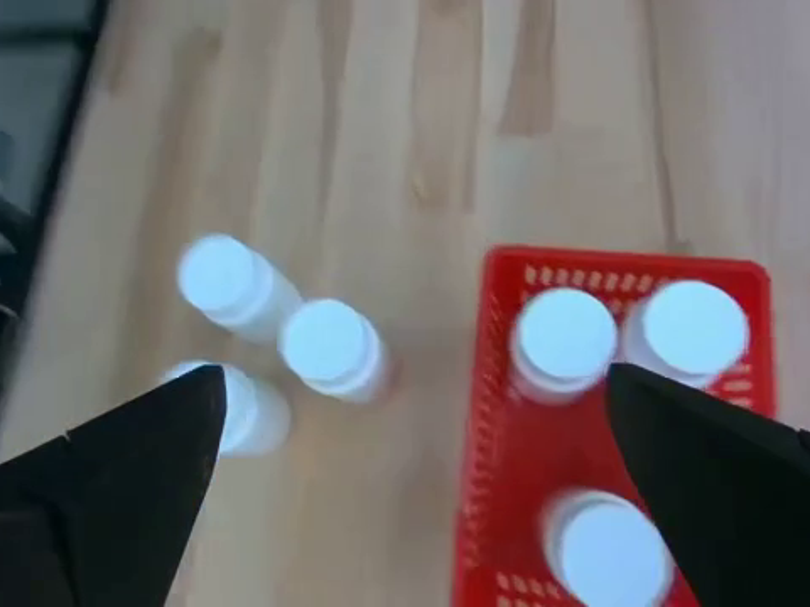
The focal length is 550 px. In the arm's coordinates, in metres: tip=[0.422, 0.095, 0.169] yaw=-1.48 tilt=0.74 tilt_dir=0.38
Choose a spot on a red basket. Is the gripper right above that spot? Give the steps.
Red basket: at (540, 449)
Where the gripper would land: (483, 448)
Error right in the image ≈ 0.024 m
Error up in the image ≈ 0.003 m
Image right, in the arm's axes = (cos(yaw), sin(yaw)) = (cos(-1.48), sin(-1.48)) = (0.091, -0.996)
Image up, in the arm's axes = (-sin(yaw), cos(yaw)) = (0.996, 0.091)
Move = error right × image right + error up × image up = 0.024 × (0.091, -0.996) + 0.003 × (0.996, 0.091) = (0.005, -0.024) m
Goal = tip + move = (0.422, 0.095) + (0.005, -0.024) = (0.427, 0.071) m
Distance to move = √(0.005² + (-0.024)²) = 0.025 m
Lined up (within 0.02 m)? 0.025 ≥ 0.02, so no
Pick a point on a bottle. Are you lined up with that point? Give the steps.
Bottle: at (233, 285)
Where the gripper would land: (483, 448)
Error right in the image ≈ -0.103 m
Error up in the image ≈ 0.070 m
Image right, in the arm's axes = (cos(yaw), sin(yaw)) = (cos(-1.48), sin(-1.48)) = (0.091, -0.996)
Image up, in the arm's axes = (-sin(yaw), cos(yaw)) = (0.996, 0.091)
Move = error right × image right + error up × image up = -0.103 × (0.091, -0.996) + 0.070 × (0.996, 0.091) = (0.060, 0.109) m
Goal = tip + move = (0.422, 0.095) + (0.060, 0.109) = (0.482, 0.204) m
Distance to move = √(0.060² + 0.109²) = 0.124 m
Lined up (within 0.02 m)? 0.124 ≥ 0.02, so no
